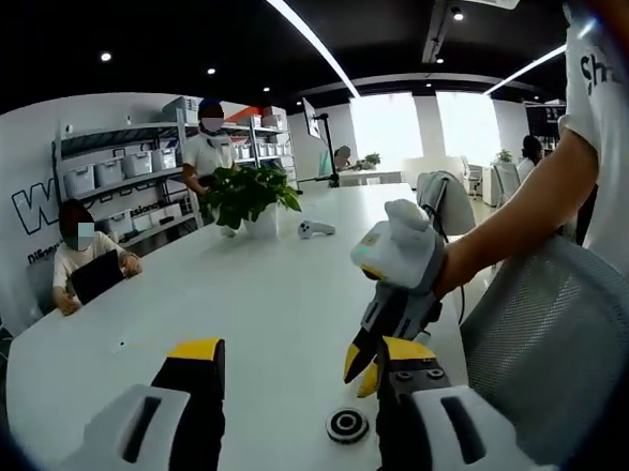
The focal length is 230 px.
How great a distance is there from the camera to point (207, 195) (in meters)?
0.768

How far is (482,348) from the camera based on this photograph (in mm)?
213

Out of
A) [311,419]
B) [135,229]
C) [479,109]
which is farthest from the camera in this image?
[479,109]

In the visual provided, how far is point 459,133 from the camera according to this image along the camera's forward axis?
4.324 meters

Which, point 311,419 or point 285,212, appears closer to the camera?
point 311,419

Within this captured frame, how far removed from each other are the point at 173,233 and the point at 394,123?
5195 millimetres

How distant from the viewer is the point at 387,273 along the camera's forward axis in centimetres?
18.6

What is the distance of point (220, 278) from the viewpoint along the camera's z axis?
56.9cm

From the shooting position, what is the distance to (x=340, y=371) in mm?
254

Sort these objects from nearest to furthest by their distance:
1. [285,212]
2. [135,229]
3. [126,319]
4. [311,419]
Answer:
[311,419] < [126,319] < [285,212] < [135,229]

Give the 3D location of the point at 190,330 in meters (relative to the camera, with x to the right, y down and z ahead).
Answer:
(-0.239, 0.182, 0.361)

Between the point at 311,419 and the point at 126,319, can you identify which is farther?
the point at 126,319

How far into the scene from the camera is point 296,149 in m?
5.611

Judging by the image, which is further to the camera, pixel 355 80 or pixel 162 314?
pixel 355 80

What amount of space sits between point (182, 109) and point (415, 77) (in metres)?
4.619

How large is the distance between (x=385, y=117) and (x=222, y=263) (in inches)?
217.53

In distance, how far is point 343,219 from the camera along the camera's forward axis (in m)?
0.939

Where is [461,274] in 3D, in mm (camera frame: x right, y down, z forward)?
(158, 41, 203)

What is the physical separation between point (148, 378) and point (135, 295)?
38.5 centimetres

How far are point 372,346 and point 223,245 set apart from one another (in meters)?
0.763

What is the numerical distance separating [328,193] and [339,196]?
0.203m

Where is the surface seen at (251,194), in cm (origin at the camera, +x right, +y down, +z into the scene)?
(-22.1, -14.5, 76.4)

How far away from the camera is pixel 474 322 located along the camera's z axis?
0.258 m
